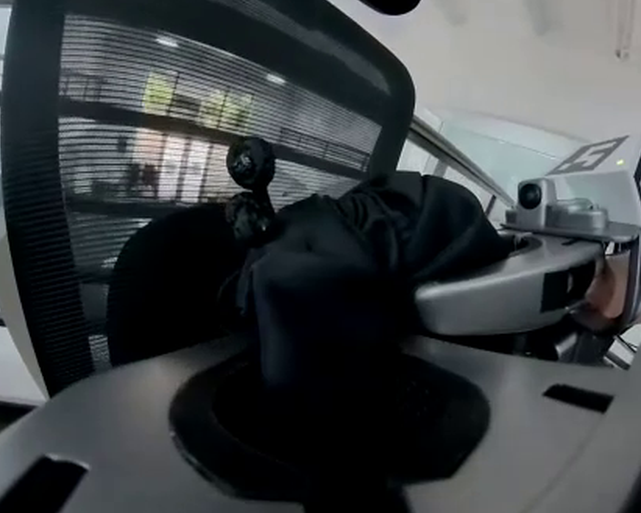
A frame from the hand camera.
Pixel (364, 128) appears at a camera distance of 35 centimeters.
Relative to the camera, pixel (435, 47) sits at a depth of 286 centimeters.
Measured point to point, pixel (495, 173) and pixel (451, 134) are 133 centimeters apart.
